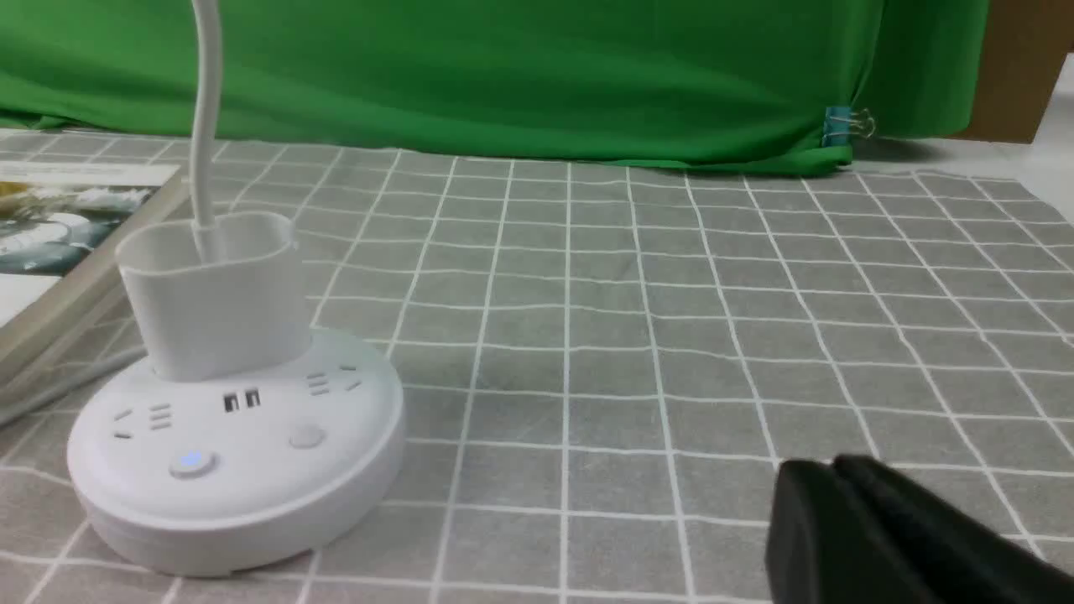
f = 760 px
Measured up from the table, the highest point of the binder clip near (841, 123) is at 4.7 centimetres.
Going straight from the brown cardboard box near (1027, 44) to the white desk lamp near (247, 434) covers 68.7 centimetres.
